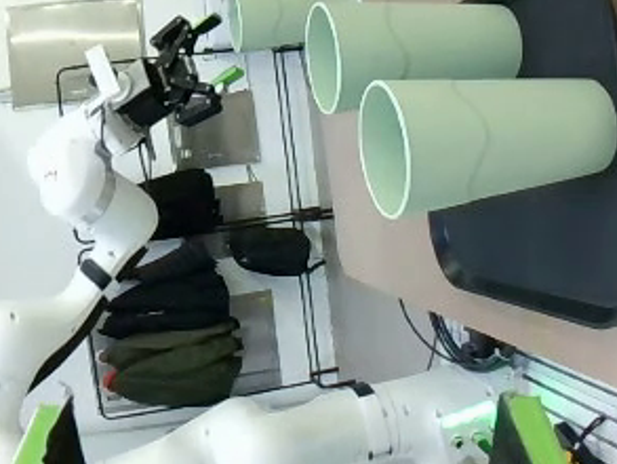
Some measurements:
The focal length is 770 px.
Prompt: The cup at pixel (447, 144) less wide than 20 centimetres?
Response: yep

